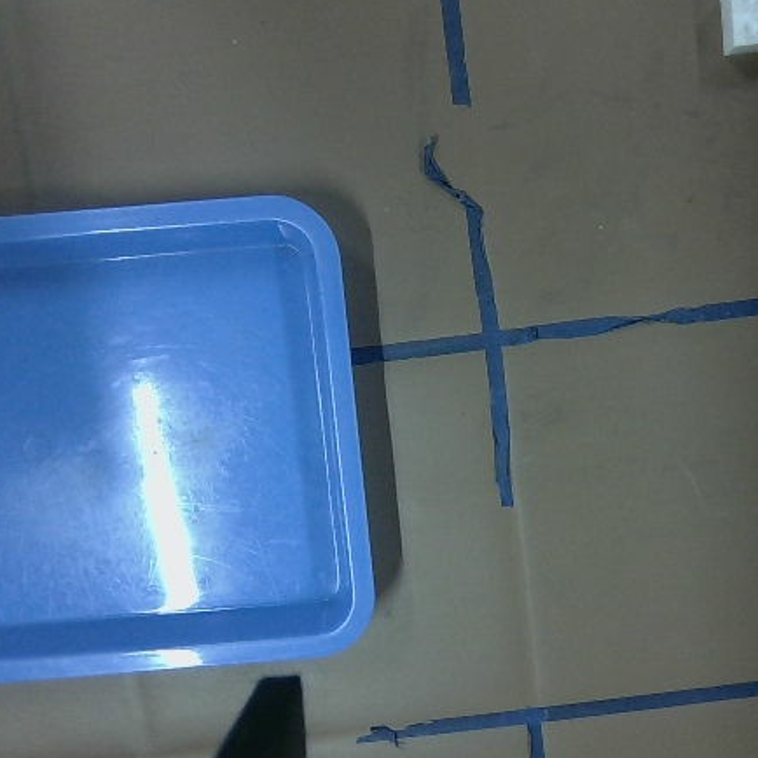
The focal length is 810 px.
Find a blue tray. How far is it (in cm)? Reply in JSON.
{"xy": [145, 498], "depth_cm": 49.0}
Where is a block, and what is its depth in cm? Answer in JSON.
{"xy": [755, 9], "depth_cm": 43.8}
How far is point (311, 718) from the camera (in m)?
0.51
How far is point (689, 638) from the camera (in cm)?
50.9
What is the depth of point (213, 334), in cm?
47.7
